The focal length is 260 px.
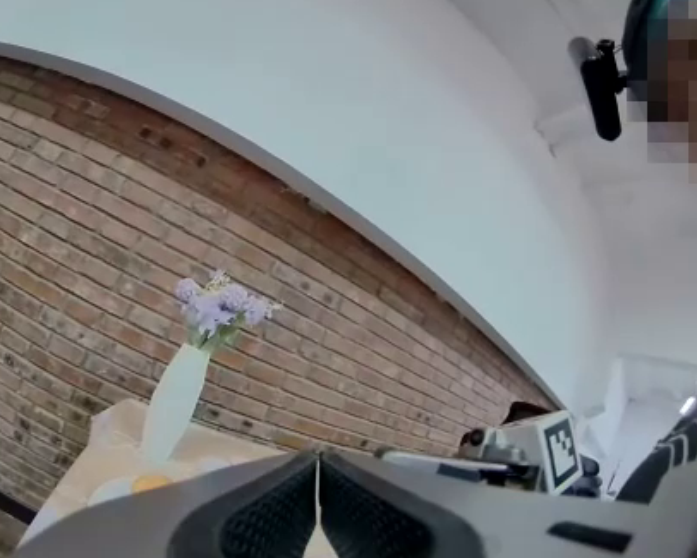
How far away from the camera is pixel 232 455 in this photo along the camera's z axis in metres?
0.45

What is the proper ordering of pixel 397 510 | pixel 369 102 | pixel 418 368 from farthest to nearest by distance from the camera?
1. pixel 418 368
2. pixel 369 102
3. pixel 397 510

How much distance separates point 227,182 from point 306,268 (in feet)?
1.14

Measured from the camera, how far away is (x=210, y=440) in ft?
1.51

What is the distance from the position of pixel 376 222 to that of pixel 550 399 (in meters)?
2.09

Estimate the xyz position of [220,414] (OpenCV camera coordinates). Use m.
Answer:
(-0.376, 0.396, 0.638)

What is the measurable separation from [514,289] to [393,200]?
77.3 cm

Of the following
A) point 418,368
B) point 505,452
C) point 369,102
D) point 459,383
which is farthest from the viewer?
point 459,383

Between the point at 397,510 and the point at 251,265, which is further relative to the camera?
the point at 251,265

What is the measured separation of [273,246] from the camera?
75.5cm

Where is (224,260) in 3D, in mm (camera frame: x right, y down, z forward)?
(-347, -61, 684)

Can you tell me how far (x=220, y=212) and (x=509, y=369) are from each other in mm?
1641

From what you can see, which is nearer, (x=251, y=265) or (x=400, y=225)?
(x=251, y=265)

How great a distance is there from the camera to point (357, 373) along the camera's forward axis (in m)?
0.87

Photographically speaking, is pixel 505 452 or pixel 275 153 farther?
pixel 275 153

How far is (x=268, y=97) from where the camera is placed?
0.63m

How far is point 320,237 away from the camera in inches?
32.60

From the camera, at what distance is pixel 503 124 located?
1.19m

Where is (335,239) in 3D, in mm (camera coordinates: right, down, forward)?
(-41, -130, 853)

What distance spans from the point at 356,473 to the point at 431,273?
867 mm

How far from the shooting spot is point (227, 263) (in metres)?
0.69

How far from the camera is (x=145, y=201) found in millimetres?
587

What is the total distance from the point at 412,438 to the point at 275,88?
4.464 feet
